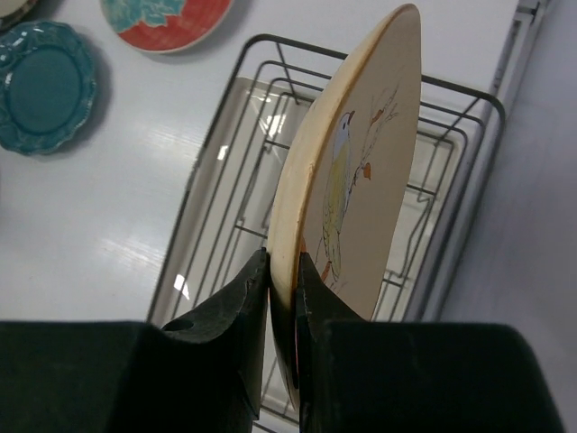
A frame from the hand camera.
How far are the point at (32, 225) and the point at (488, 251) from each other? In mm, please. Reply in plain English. As the crow flies, the point at (32, 225) to the point at (488, 251) is 637 millimetres.
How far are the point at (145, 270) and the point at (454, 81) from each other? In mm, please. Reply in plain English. As the crow flies, the point at (145, 270) to the point at (454, 81) is 486 millimetres.
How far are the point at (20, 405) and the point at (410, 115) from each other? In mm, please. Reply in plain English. As the crow flies, the point at (20, 405) to the point at (410, 115) is 239 millimetres.
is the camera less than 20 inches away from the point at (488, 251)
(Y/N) Y
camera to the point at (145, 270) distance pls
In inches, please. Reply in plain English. The point at (145, 270) has a depth from the camera of 19.9 inches.
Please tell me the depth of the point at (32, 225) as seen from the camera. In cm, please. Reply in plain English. Along the camera's viewing axis, the point at (32, 225) is 54.2 centimetres out.
